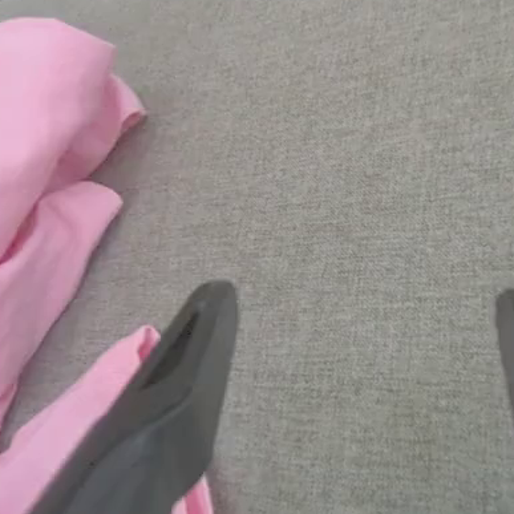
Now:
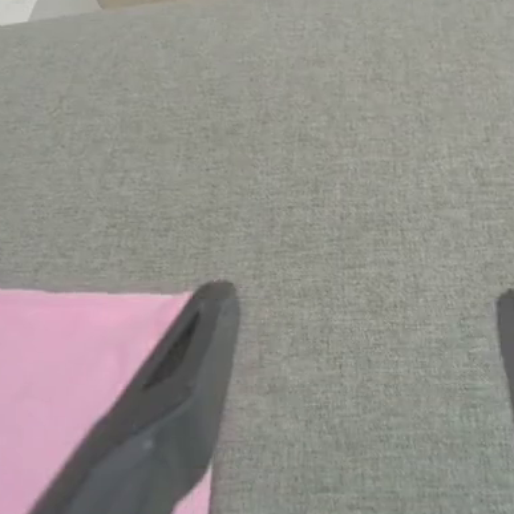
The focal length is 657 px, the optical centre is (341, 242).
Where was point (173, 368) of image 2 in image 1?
on the gripper
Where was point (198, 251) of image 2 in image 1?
out of view
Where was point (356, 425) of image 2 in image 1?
out of view
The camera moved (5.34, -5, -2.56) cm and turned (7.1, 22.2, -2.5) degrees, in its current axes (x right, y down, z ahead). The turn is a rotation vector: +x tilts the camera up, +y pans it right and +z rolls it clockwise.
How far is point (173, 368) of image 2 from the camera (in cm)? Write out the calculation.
Same point in image 1: it moves with the camera, so can't triangulate
Depth ≈ 8.7 cm
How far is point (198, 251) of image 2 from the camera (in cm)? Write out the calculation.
Same point in image 1: out of view, so can't triangulate
Depth ≈ 23.6 cm
